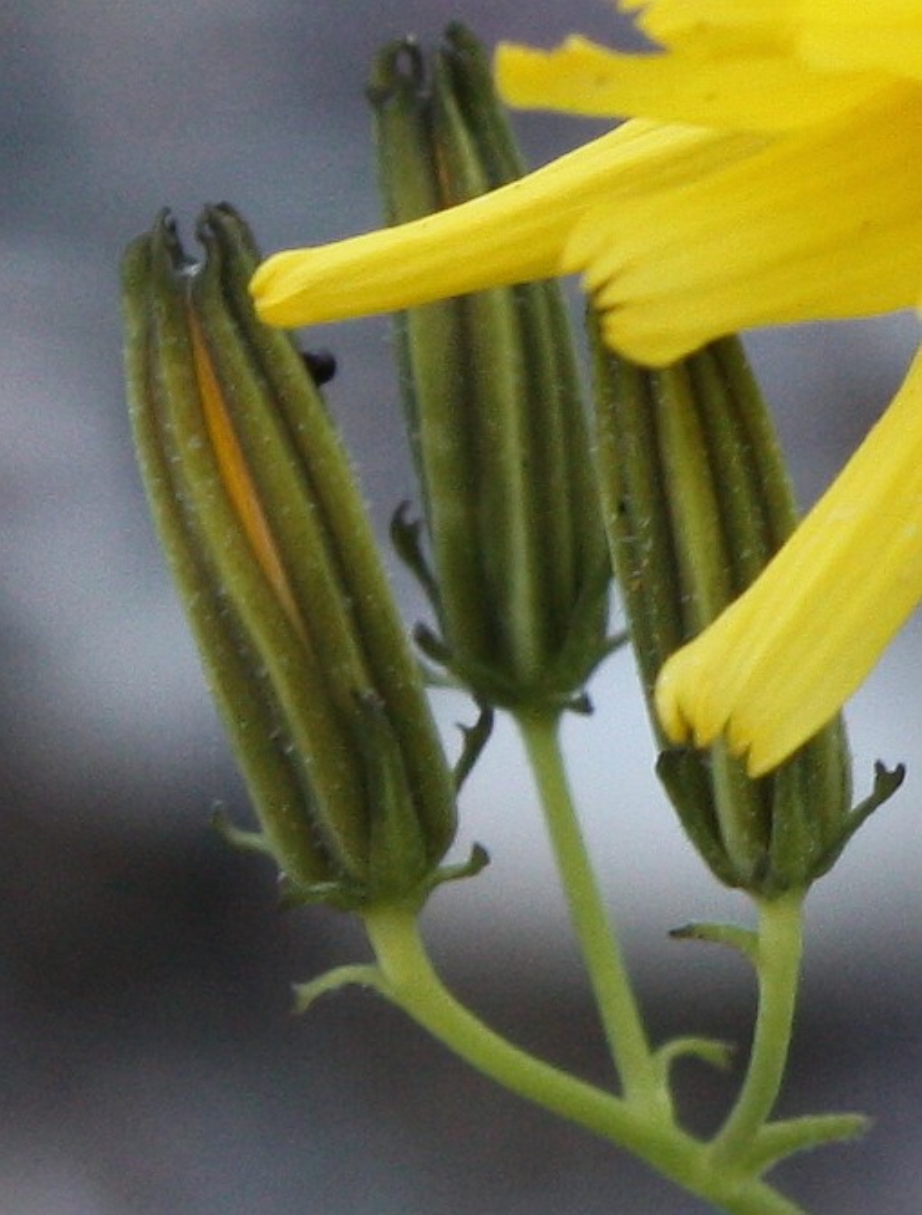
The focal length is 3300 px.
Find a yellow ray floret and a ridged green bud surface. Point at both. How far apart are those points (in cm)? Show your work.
Yellow ray floret: at (485, 230), depth: about 4.3 cm
Ridged green bud surface: at (281, 577), depth: about 4.9 cm
Difference across the image: about 0.5 cm
Depth difference = 4.9 - 4.3 = 0.6 cm
Straight-line distance = sqrt(difference across the image^2 + depth difference^2) = sqrt(0.5^2 + 0.6^2) = 0.8 cm
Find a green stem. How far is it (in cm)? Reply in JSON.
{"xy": [592, 919], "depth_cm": 5.2}
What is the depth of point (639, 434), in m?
0.05
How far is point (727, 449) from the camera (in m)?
0.05
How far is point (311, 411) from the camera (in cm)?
4.8
